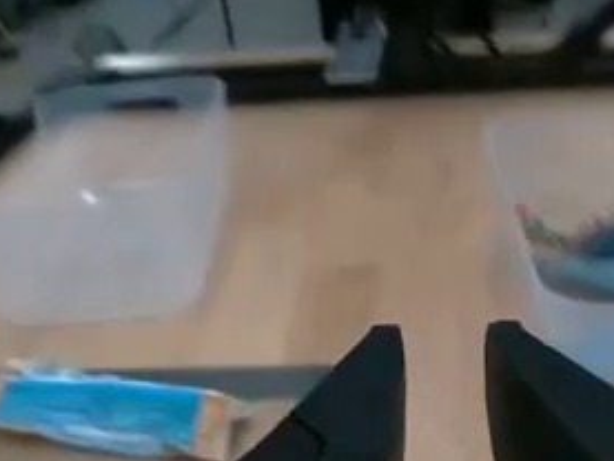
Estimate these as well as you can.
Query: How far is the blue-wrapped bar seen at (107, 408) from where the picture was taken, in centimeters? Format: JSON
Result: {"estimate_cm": 35.5}
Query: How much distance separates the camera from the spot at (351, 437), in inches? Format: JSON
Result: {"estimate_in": 2.8}
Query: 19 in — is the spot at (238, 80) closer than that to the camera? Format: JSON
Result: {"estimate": false}
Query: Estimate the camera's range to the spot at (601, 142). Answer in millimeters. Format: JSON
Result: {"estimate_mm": 426}
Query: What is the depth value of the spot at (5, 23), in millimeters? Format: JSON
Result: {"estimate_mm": 4315}
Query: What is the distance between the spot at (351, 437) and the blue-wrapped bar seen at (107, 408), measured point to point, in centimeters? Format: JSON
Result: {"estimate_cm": 30.8}
